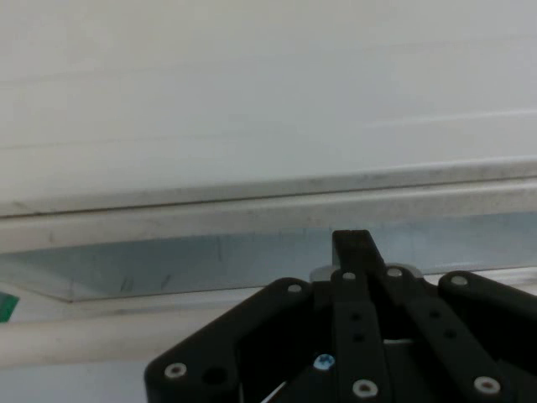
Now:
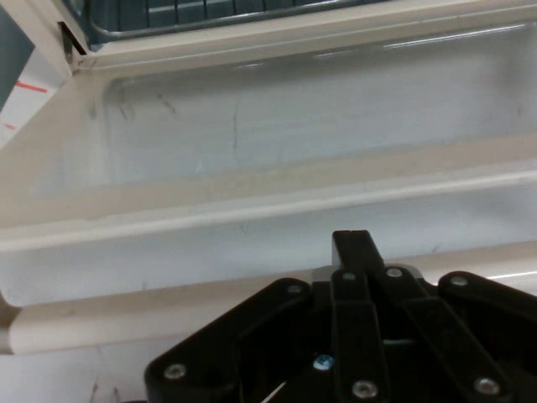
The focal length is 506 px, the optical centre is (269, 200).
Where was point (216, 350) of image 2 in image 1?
on the gripper
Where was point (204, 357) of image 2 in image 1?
on the gripper
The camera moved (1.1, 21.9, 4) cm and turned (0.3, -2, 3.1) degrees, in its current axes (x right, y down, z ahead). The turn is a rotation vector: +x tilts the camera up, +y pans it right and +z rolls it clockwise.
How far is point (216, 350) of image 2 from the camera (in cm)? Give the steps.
Match in image 1: it moves with the camera, so can't triangulate
Depth by eye: about 11.5 cm
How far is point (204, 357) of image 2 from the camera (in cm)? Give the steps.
Match in image 1: it moves with the camera, so can't triangulate
Depth by eye: about 11.3 cm
